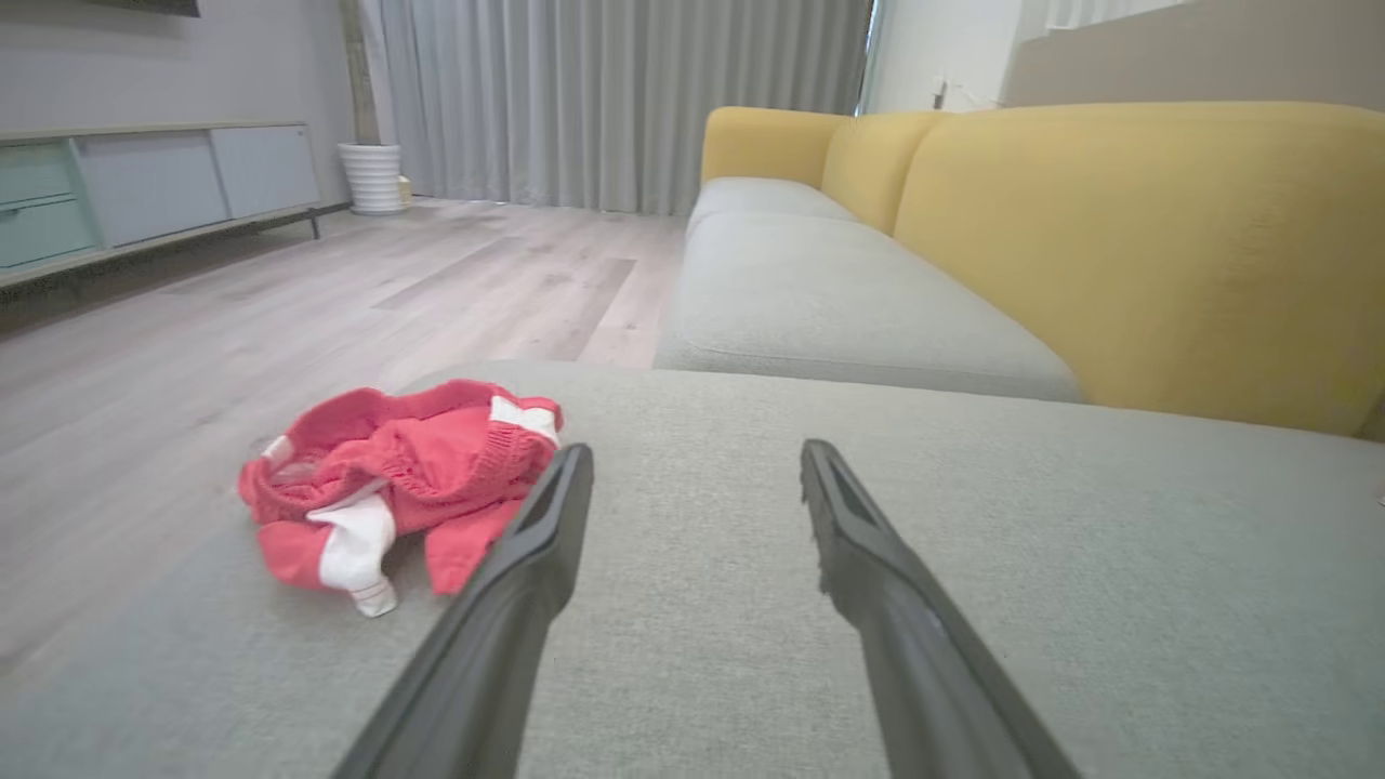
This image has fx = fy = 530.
When the yellow backrest at column 1161, row 225 is moved to the garment at column 386, row 466, does it go right or left in the photo?
Answer: left
depth relative to the camera, the yellow backrest at column 1161, row 225 vs the garment at column 386, row 466: farther or closer?
Answer: farther
width of the garment at column 386, row 466 more than 4.6 inches?
Answer: yes
In the camera image, is the garment at column 386, row 466 up or down from the yellow backrest at column 1161, row 225?
Answer: down
